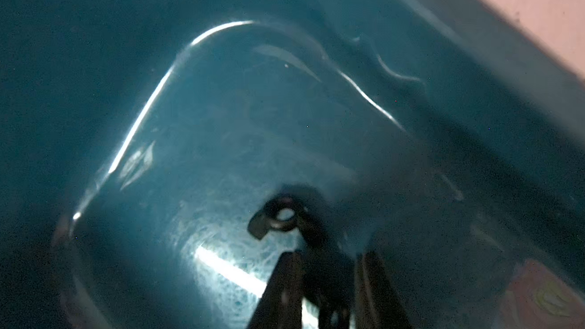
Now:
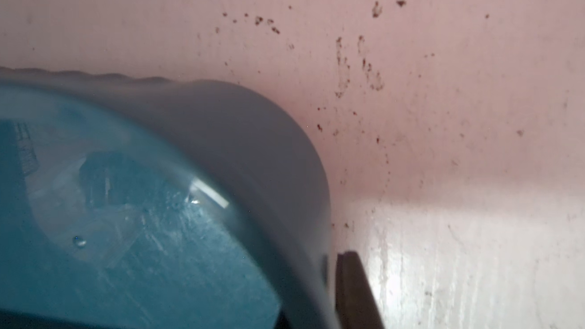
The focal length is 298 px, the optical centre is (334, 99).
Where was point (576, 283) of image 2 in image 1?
out of view
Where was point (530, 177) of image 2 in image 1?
out of view
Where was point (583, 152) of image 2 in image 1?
out of view
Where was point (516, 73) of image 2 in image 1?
out of view
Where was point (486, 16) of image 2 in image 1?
out of view
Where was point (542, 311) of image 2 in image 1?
out of view
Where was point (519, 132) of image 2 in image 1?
out of view
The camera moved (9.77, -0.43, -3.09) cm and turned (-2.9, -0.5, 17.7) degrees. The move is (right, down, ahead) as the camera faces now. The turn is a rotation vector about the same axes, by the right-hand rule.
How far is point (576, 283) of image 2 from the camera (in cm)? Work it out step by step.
Same point in image 1: out of view, so can't triangulate
Depth ~ 11.2 cm
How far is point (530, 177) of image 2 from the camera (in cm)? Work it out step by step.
Same point in image 1: out of view, so can't triangulate
Depth ~ 11.1 cm
